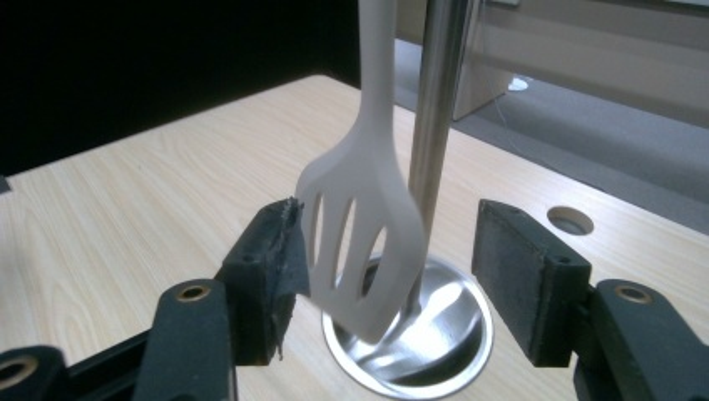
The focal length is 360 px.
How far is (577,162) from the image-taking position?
169.3 centimetres

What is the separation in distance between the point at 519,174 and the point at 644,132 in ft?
6.416

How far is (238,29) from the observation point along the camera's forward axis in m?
0.787

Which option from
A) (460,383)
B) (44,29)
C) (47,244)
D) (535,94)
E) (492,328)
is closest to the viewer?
(460,383)

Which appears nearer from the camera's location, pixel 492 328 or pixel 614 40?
pixel 492 328

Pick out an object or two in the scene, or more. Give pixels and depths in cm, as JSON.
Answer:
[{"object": "steel pole", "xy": [435, 109], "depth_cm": 18.9}, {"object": "blade", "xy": [363, 243], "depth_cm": 17.7}]

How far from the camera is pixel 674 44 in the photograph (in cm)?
122.8

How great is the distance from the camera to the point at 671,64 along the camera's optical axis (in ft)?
4.122

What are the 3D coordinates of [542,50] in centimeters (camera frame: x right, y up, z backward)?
(77.6, 61.4, -148.5)

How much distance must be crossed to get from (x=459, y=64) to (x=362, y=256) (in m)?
0.106

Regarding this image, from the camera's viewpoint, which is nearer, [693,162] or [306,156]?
[306,156]

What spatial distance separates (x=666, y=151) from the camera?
5.788ft

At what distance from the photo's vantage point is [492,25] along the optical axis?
1.559 metres

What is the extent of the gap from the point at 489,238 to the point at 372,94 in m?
0.083

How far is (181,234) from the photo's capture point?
387 mm

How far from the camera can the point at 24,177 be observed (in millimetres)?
461

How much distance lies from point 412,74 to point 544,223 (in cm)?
214.8

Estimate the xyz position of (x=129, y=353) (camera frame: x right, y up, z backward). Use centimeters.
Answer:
(-3.8, -2.6, -6.1)
